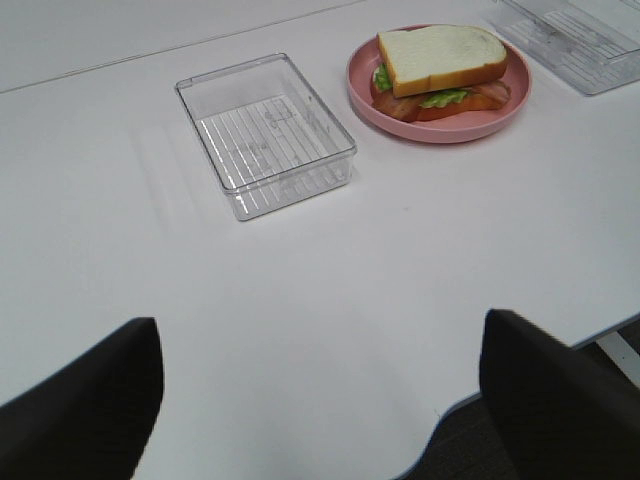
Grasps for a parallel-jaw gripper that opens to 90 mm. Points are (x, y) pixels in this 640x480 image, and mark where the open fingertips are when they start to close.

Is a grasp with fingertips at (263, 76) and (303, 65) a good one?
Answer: No

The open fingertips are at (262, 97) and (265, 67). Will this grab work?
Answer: Yes

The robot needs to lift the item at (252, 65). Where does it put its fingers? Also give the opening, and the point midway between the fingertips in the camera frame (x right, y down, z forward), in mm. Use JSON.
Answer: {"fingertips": [[292, 120], [335, 107]], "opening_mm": 51, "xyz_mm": [-4, -114, 539]}

